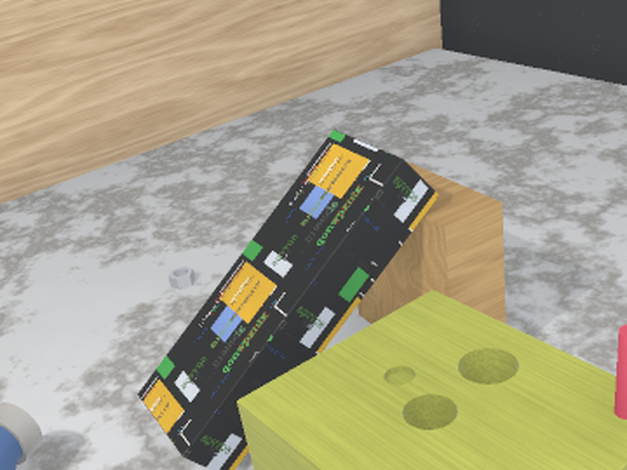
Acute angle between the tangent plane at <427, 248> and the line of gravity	0°
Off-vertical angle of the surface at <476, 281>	0°
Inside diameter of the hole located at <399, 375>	0.5 in
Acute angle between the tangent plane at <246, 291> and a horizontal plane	36°
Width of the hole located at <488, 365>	1.0 in
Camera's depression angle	27°
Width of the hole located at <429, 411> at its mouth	0.8 in
